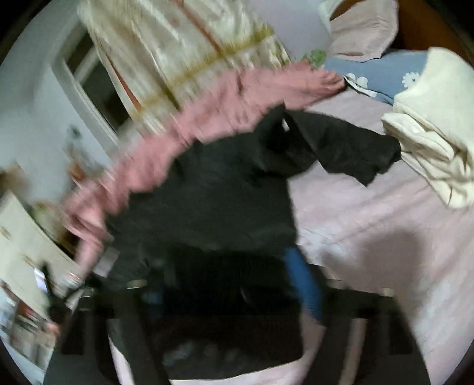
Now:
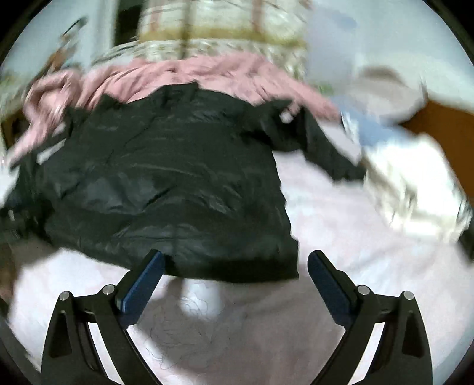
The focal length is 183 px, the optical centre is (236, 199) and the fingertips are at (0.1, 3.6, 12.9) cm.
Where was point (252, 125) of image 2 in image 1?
[251, 167]
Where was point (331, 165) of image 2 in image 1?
[354, 161]
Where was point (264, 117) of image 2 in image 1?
[256, 152]
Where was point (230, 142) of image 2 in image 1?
[245, 193]
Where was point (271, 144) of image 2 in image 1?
[281, 175]
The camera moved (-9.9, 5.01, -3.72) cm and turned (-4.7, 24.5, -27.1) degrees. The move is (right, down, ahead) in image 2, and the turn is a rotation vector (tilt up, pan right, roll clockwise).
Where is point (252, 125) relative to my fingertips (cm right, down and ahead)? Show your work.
Match in image 1: (251, 167)
Lens distortion: small
Without the rotation = (251, 167) rotated by (4.7, -24.5, 27.1) degrees = (191, 142)
Disparity in x = 191 - 252 = -61 px
Pixels from centre = 191 - 236 = -45 px
Depth = (focal length * move right - pixels from centre * move ahead) / disparity = (183 * (-9.9) - (-45) * (-3.72)) / (-61) = (-1811.7 - 167.4) / (-61) = -1979.1 / (-61) = 32.4 cm
Right of the camera ~ 3.0 cm
Down from the camera ~ -14.0 cm
Offset = (right, down, depth) - fingertips = (3.0, -14.0, 32.4) - (0.1, 3.6, 12.9) = (2.9, -17.6, 19.5) cm
If I closed now, would that point be between the fingertips? no
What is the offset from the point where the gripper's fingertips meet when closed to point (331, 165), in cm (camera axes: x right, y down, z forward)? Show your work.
Match in image 1: (354, 161)
Lens distortion: large, but it mostly cancels out here
Without the rotation = (354, 161) rotated by (4.7, -24.5, 27.1) degrees = (272, 186)
Disparity in x = 272 - 331 = -59 px
Pixels from centre = 272 - 236 = 36 px
Depth = (focal length * move right - pixels from centre * move ahead) / disparity = (183 * (-9.9) - 36 * (-3.72)) / (-59) = (-1811.7 - (-133.92)) / (-59) = -1677.78 / (-59) = 28.4 cm
Right of the camera ~ 16.5 cm
Down from the camera ~ -6.1 cm
Offset = (right, down, depth) - fingertips = (16.5, -6.1, 28.4) - (0.1, 3.6, 12.9) = (16.4, -9.7, 15.5) cm
If I closed now, would that point be between the fingertips? no
